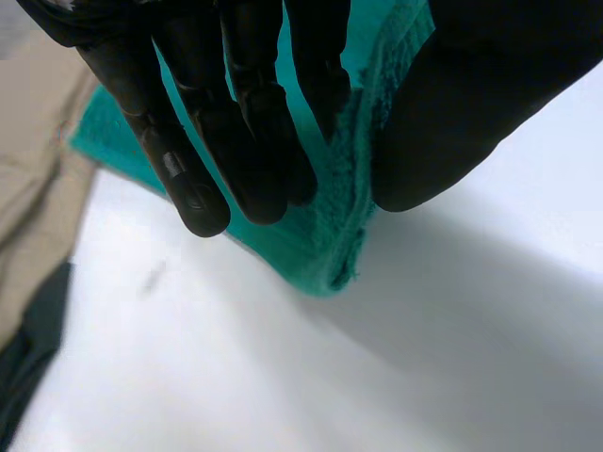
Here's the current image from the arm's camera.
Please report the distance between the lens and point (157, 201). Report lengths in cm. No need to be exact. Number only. 30
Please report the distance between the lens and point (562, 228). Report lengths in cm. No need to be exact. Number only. 19
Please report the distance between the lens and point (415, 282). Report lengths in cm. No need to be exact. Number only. 20
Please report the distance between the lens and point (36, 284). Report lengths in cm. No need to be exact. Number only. 32
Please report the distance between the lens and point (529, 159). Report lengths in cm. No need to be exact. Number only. 20
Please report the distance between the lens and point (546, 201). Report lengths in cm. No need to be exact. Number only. 19
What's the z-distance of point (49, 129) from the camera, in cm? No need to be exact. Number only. 38
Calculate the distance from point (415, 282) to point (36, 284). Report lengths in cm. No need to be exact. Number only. 32
